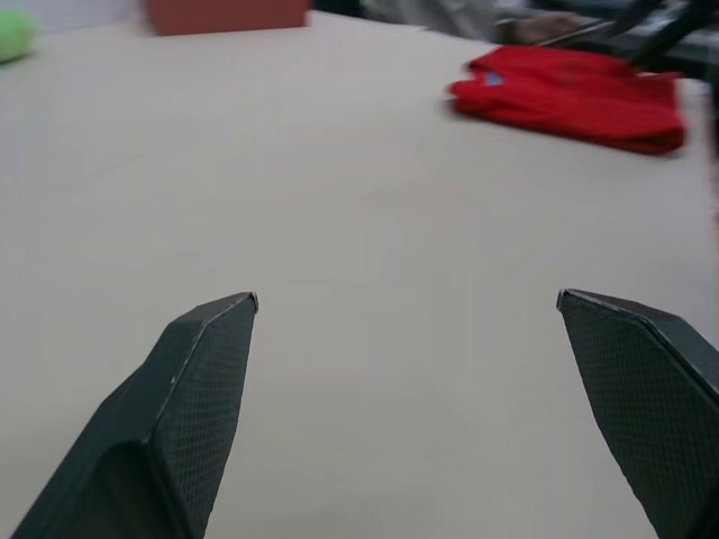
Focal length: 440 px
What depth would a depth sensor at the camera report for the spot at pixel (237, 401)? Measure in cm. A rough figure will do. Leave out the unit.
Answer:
8
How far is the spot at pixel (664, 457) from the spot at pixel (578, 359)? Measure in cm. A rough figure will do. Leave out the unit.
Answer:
3
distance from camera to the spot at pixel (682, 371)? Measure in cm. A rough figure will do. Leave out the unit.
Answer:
6
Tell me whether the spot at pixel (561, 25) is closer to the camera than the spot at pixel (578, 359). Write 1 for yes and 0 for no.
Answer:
0
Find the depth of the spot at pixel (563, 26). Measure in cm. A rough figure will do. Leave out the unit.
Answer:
88
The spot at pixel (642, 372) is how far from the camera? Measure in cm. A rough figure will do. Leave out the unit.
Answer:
7
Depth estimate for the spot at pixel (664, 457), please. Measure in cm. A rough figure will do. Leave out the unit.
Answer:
7
